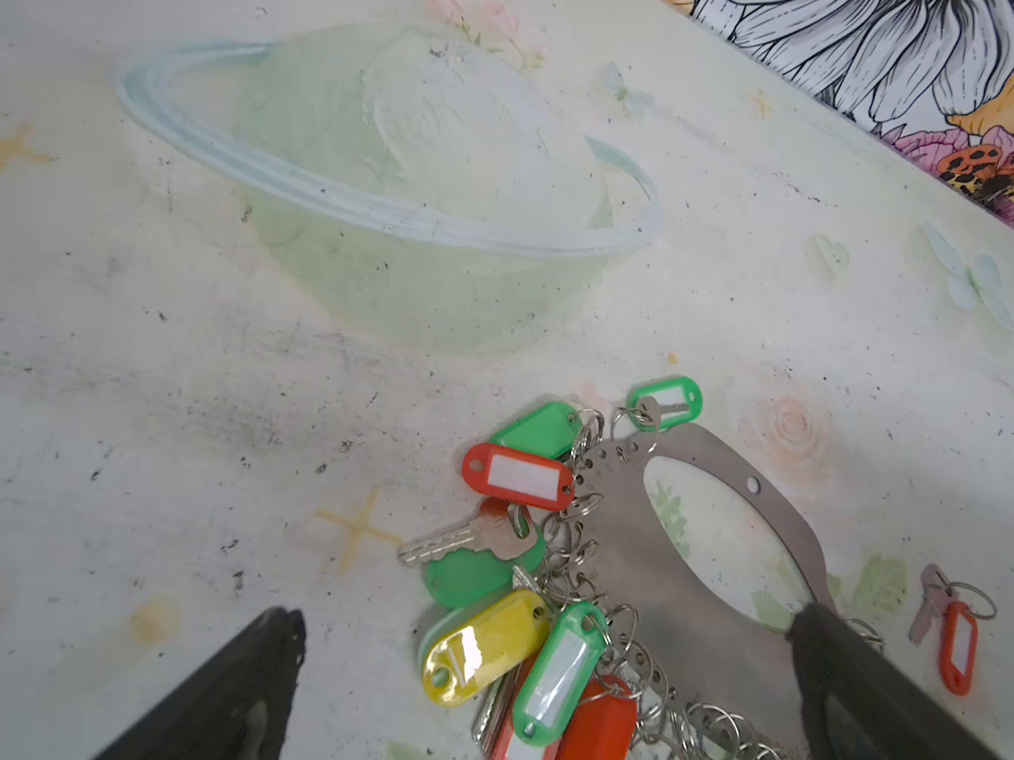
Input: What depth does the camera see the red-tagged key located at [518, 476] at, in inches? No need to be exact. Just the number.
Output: 8
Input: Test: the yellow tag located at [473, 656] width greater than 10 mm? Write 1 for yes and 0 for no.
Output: 1
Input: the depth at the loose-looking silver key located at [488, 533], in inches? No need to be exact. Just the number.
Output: 8
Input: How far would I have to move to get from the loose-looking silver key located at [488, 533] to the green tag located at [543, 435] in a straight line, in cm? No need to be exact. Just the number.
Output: 5
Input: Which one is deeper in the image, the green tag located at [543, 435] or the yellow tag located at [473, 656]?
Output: green tag
